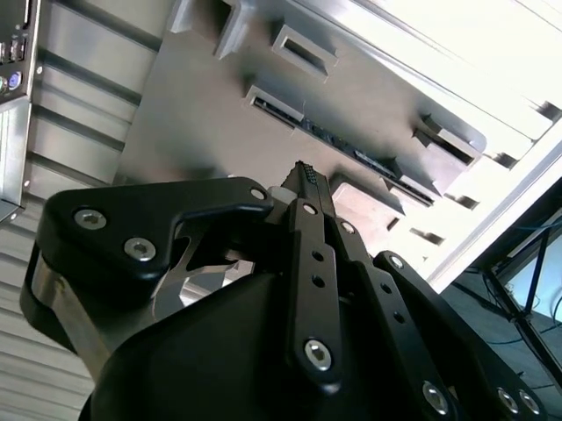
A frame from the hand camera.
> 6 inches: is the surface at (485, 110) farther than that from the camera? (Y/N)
Y
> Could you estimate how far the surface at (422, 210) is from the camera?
Somewhere near 26.5 centimetres.
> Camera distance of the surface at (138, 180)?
Its depth is about 26.1 centimetres.
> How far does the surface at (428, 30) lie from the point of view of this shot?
Maybe 20.3 centimetres.
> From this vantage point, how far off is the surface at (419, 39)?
It's roughly 20.6 centimetres from the lens.
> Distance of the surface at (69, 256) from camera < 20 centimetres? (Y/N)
Y
